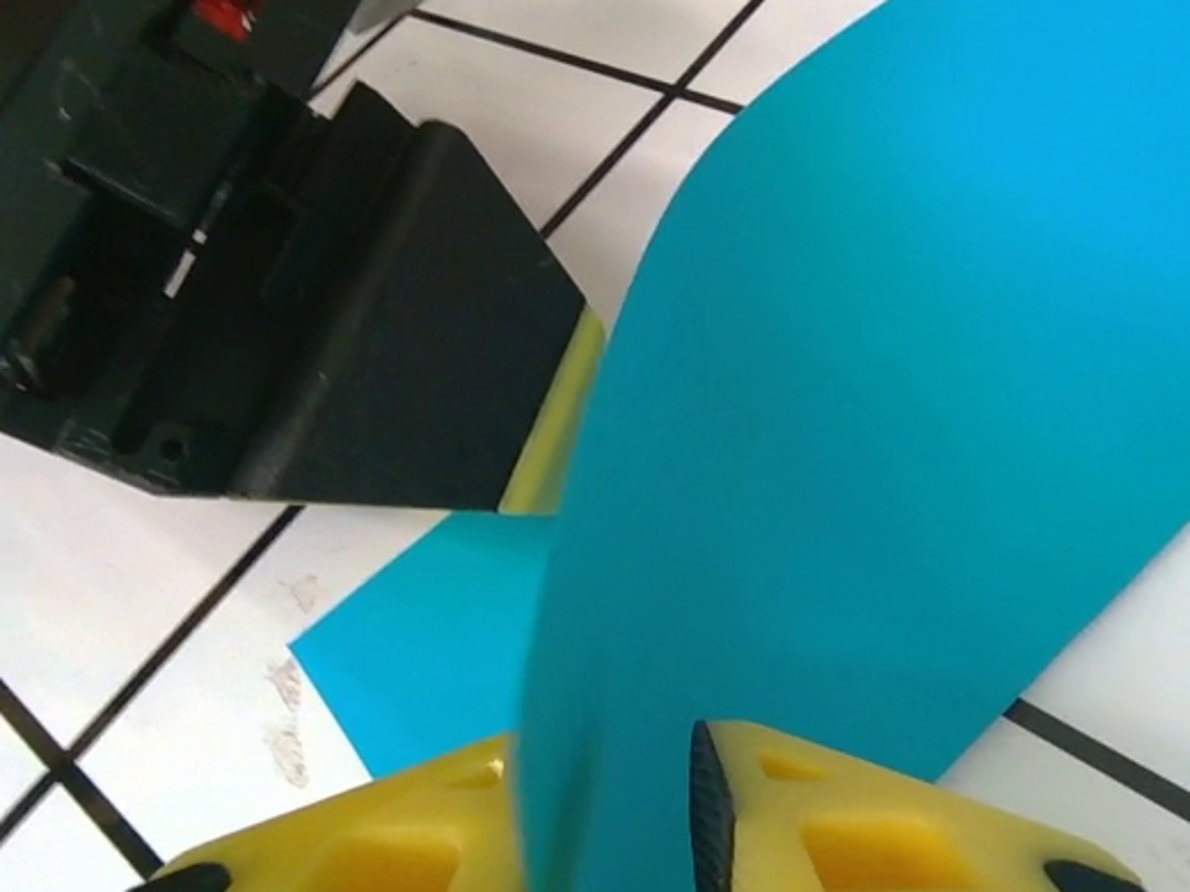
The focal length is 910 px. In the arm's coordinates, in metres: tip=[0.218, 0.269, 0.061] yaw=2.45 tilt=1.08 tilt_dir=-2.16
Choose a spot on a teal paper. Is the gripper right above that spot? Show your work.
Teal paper: pixel (413, 664)
Spot straight below the gripper: (701, 863)
Offset right in the picture ≈ -0.049 m
Offset up in the picture ≈ 0.034 m
Picture right, in the arm's axes = (cos(yaw), sin(yaw)) = (cos(2.45), sin(2.45)) = (-0.770, 0.638)
Picture up, in the arm's axes = (-sin(yaw), cos(yaw)) = (-0.638, -0.770)
Move = offset right × picture right + offset up × picture up = -0.049 × (-0.770, 0.638) + 0.034 × (-0.638, -0.770) = (0.016, -0.057) m
Target = tip + move = (0.218, 0.269) + (0.016, -0.057) = (0.234, 0.212) m
Distance to move = √(0.016² + (-0.057)²) = 0.059 m
Lined up (within 0.02 m)? 0.059 ≥ 0.02, so no
